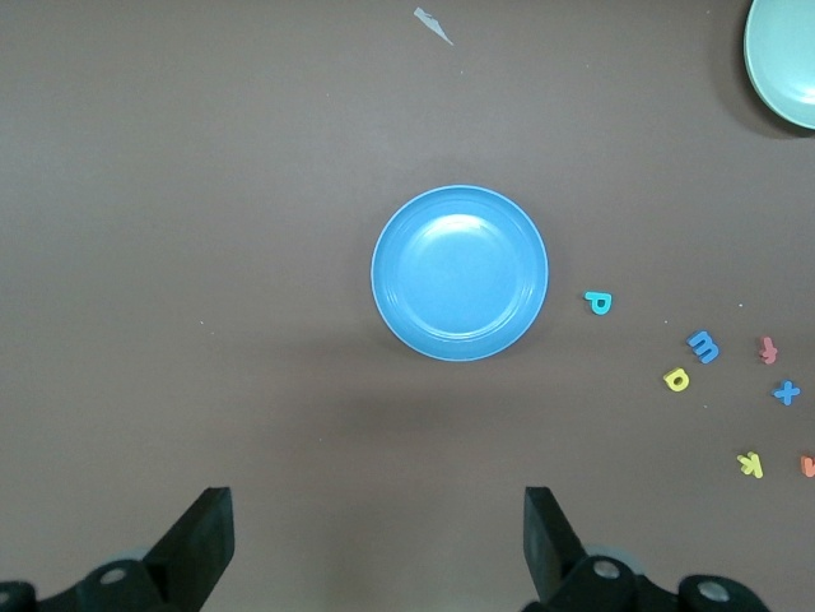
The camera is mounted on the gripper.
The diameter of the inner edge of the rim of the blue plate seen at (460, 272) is 7.2 inches.
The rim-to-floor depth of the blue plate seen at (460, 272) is 0.8 inches.
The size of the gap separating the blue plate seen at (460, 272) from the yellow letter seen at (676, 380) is 7.0 inches.
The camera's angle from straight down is 9°.
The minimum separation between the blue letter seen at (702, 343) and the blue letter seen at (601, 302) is 4.0 inches.
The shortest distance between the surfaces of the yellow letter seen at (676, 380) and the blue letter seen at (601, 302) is 4.3 inches.
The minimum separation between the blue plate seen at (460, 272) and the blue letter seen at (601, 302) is 2.0 inches.
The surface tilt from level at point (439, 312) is 5°.
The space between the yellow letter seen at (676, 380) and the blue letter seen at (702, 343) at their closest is 0.9 inches.
